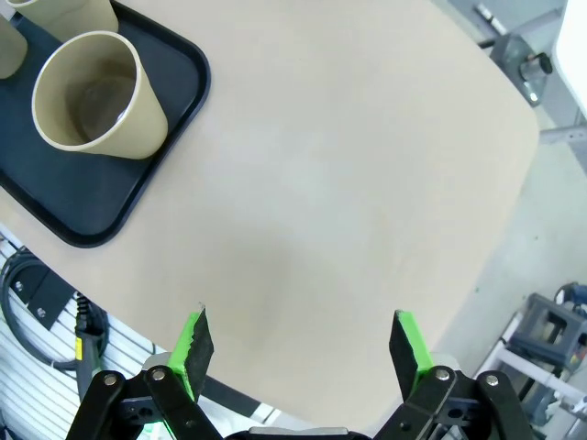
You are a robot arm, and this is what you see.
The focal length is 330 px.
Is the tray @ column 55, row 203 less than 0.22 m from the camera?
no
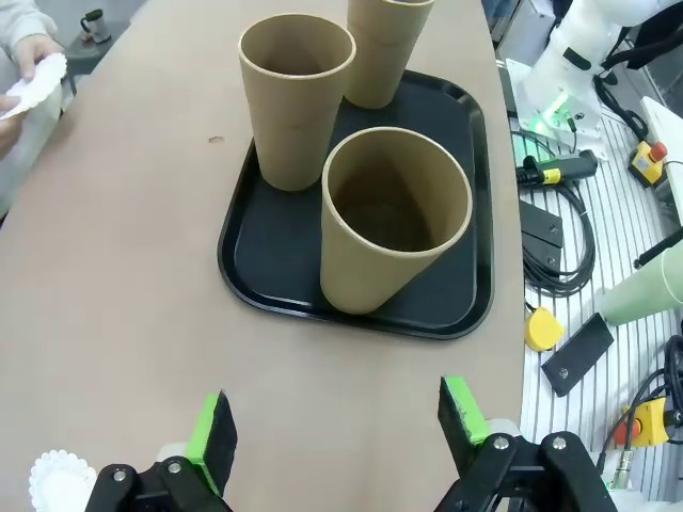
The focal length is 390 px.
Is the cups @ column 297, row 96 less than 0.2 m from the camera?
no
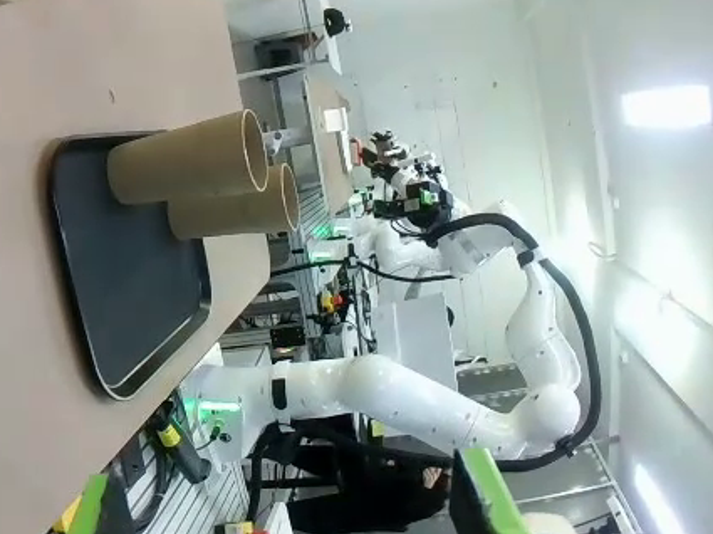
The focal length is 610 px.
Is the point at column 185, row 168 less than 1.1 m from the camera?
yes
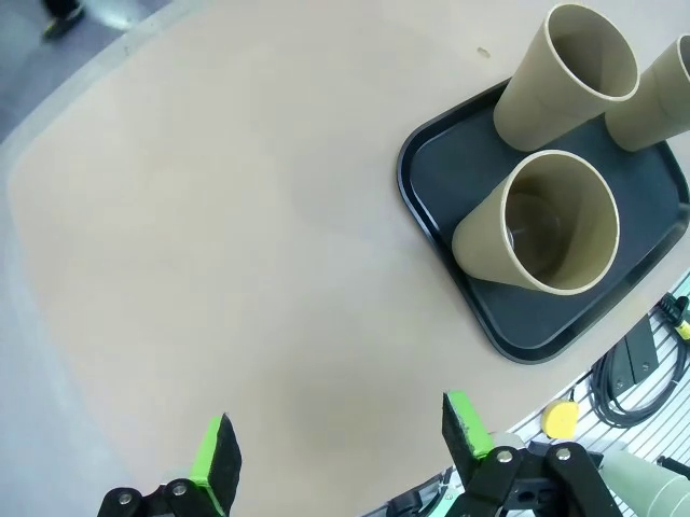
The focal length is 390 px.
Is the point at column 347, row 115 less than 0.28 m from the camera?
no
